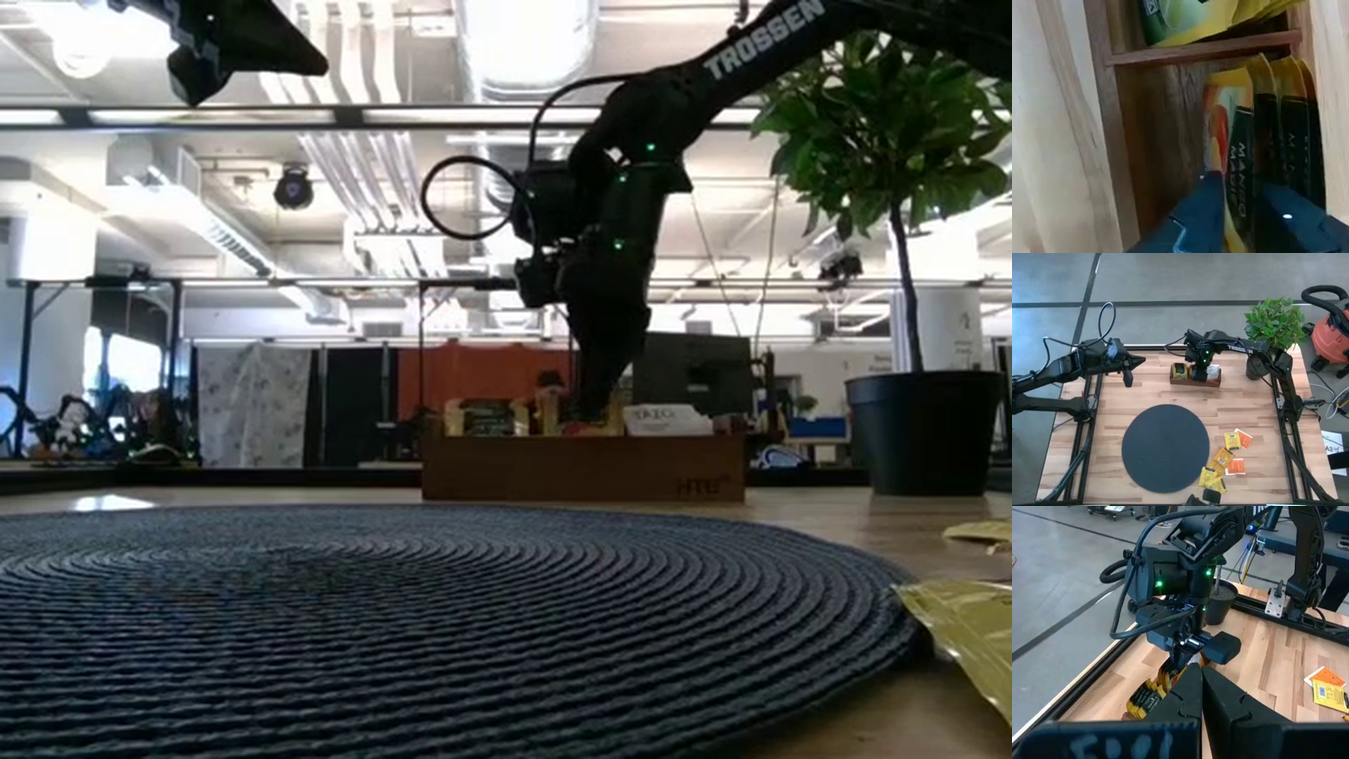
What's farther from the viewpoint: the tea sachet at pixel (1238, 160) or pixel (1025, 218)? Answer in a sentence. Of the two, the tea sachet at pixel (1238, 160) and pixel (1025, 218), the farther is pixel (1025, 218).
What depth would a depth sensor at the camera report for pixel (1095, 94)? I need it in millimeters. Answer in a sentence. The camera sees pixel (1095, 94) at a depth of 184 mm.
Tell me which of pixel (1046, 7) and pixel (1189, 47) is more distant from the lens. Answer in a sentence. Out of pixel (1046, 7) and pixel (1189, 47), the one further from the camera is pixel (1046, 7).
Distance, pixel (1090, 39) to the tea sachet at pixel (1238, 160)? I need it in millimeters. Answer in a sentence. The 3D distance between pixel (1090, 39) and the tea sachet at pixel (1238, 160) comes to 71 mm.
